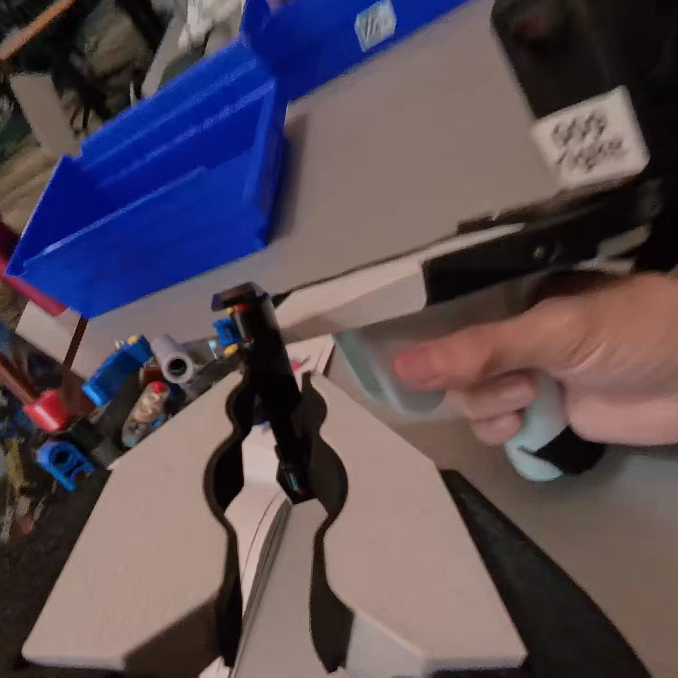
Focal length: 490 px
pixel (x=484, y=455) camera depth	281 mm.
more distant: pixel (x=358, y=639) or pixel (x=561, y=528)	Pixel (x=561, y=528).
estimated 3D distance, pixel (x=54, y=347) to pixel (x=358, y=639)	639 mm.
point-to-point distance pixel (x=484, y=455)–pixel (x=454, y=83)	376 mm.
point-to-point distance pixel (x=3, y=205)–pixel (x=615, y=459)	4668 mm.
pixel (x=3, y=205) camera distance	3825 mm.
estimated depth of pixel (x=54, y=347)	588 mm.
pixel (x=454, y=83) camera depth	516 mm.
